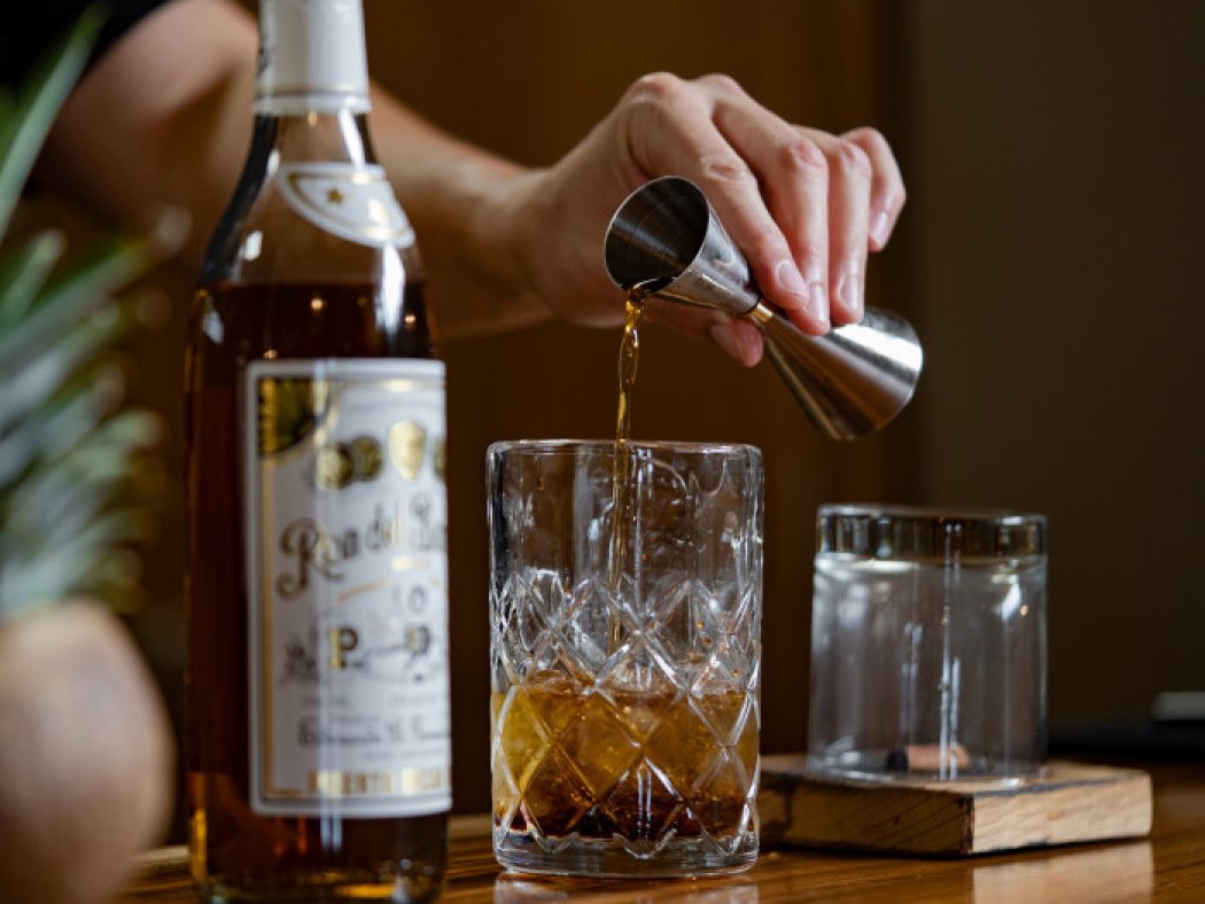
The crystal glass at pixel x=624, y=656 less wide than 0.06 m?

No.

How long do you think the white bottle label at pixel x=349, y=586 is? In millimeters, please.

124 mm.

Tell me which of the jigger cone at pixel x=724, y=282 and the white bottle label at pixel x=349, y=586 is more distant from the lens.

The jigger cone is further.

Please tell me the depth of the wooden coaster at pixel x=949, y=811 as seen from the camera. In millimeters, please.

Somewhere near 976 mm.

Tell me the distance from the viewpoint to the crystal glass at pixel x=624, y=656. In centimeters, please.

About 91.7 cm.

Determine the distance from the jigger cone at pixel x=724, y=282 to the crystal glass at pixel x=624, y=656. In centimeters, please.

Roughly 13.3 cm.

